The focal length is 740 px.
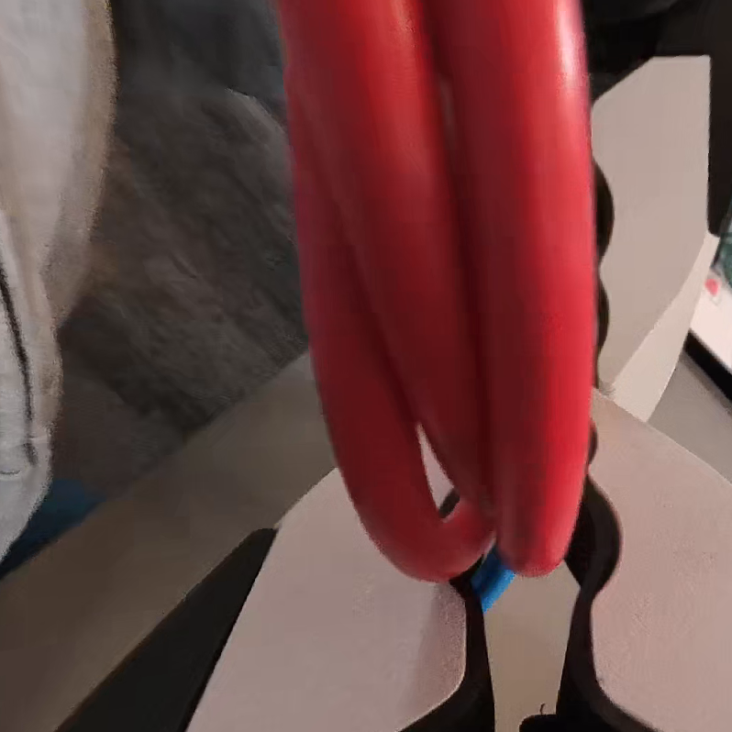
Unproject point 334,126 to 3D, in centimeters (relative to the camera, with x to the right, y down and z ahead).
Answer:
(-0.1, -1.4, 4.9)

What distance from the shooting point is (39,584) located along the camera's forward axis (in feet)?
0.758

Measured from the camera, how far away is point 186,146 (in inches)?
57.50

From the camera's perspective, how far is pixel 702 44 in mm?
158

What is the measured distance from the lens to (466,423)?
0.195ft

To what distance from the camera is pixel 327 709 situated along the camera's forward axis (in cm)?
7.1

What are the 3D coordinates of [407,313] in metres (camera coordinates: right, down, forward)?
(0.004, -0.003, 0.054)

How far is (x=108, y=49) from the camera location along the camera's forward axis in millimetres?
220

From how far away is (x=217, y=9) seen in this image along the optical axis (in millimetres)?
334

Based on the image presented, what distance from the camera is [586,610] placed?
0.077 metres

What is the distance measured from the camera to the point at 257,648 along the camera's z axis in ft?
0.262

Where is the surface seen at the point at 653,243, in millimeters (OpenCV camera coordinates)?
(63, -26, 153)
